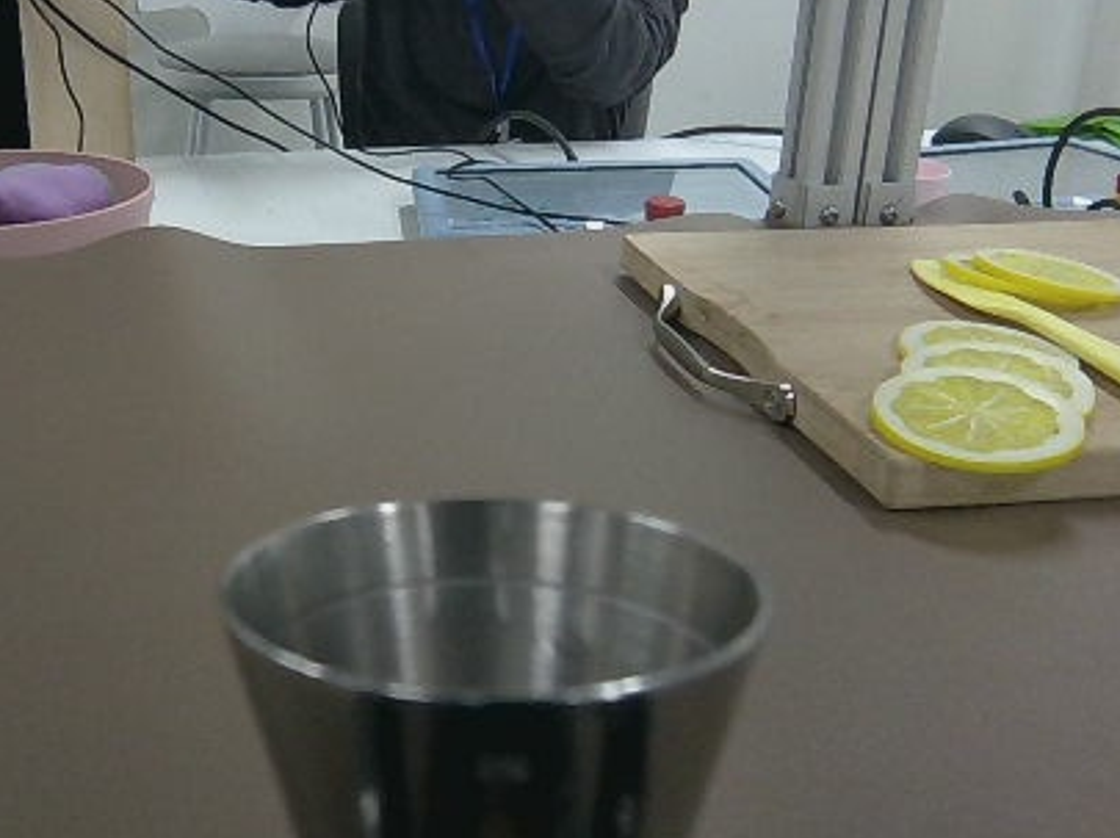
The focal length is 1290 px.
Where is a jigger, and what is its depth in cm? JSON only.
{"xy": [443, 728], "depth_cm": 10.1}
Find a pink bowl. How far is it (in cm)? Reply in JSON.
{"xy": [131, 178], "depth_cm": 81.1}
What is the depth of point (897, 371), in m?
0.43
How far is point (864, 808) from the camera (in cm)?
26.0
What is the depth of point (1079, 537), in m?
0.36
